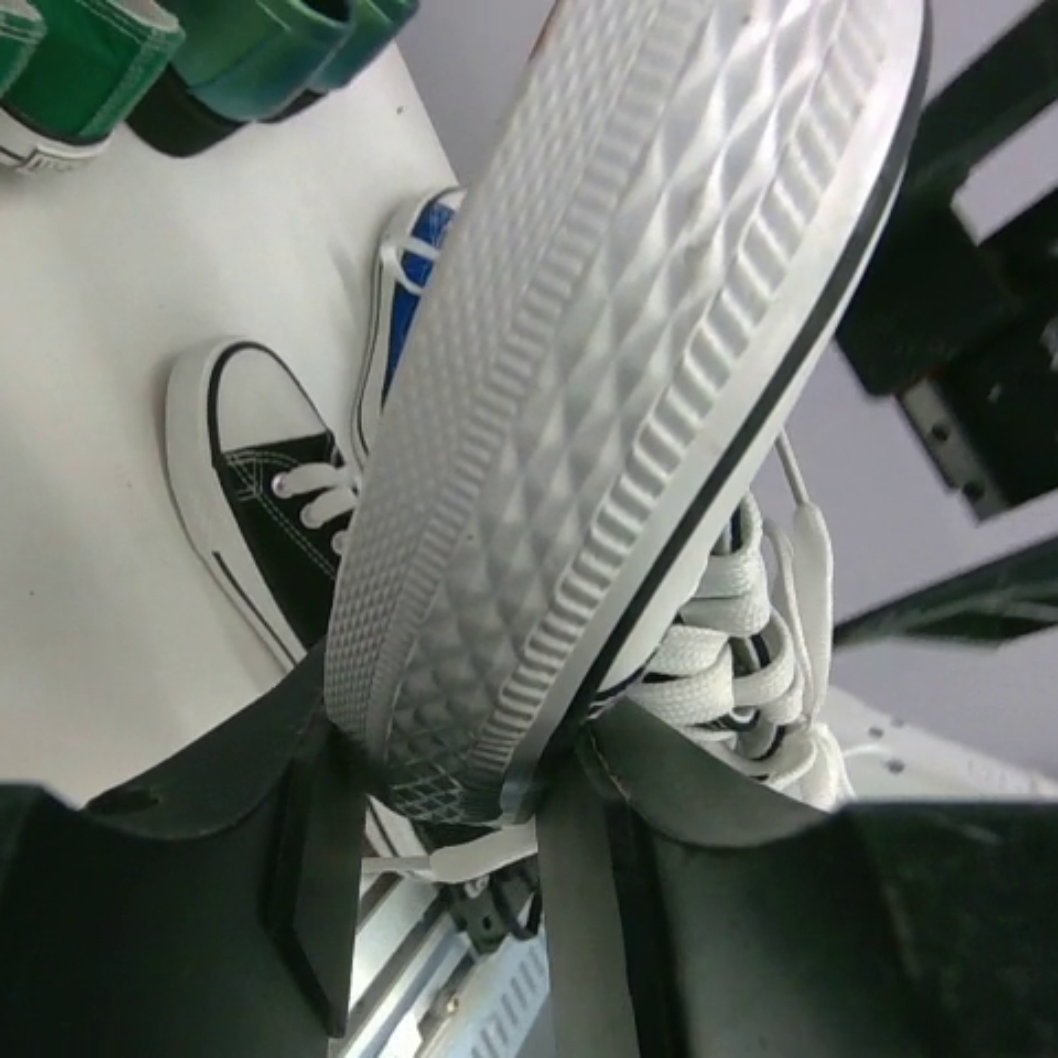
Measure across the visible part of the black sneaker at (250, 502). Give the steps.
True size ≈ 7.4 cm
Opposite edges: (192, 539), (338, 448)
Apparent size = √((338 − 192)² + (539 − 448)²) = 172 px
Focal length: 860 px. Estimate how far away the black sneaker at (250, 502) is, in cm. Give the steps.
Distance from the camera = focal length × true size / apparent size = 860 × 7.4 / 172 = 37.0 cm
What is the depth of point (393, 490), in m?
0.083
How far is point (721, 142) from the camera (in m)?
0.063
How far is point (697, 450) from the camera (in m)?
0.072
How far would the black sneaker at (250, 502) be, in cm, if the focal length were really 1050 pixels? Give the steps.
Distance from the camera = focal length × true size / apparent size = 1050 × 7.4 / 172 = 45.2 cm
